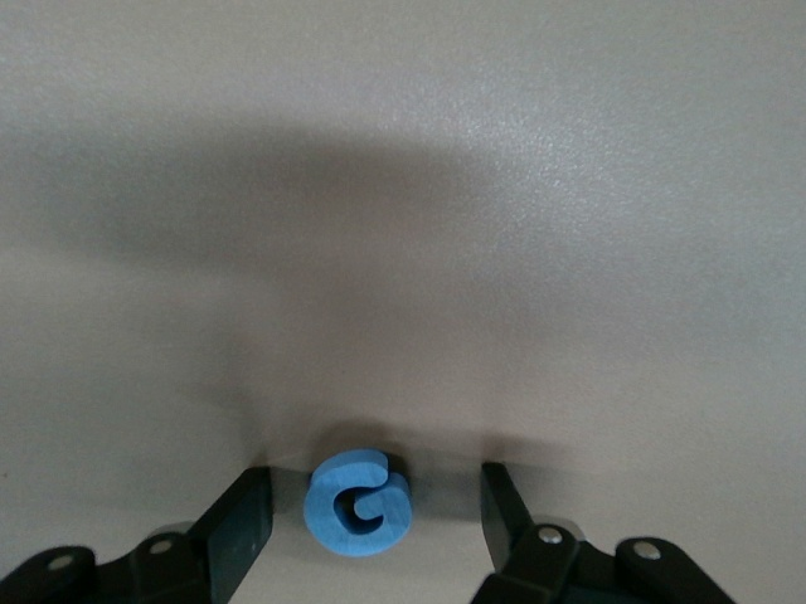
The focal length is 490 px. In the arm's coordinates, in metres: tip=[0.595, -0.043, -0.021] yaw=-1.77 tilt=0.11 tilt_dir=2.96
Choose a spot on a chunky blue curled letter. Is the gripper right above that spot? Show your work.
Chunky blue curled letter: at (358, 505)
Going straight down, the gripper lands at: (373, 481)
Error right in the picture ≈ -0.002 m
Error up in the picture ≈ 0.007 m (as if seen from straight overhead; perspective puts the point's pixel below the landing spot)
Picture right, in the arm's axes = (cos(yaw), sin(yaw)) = (cos(-1.77), sin(-1.77)) = (-0.198, -0.980)
Picture up, in the arm's axes = (-sin(yaw), cos(yaw)) = (0.980, -0.198)
Move = error right × picture right + error up × picture up = -0.002 × (-0.198, -0.980) + 0.007 × (0.980, -0.198) = (0.007, 0.001) m
Goal = tip + move = (0.595, -0.043) + (0.007, 0.001) = (0.602, -0.042) m
Length of the move = √(0.007² + 0.001²) = 0.007 m
Lined up (within 0.02 m)? 0.007 < 0.02, so yes
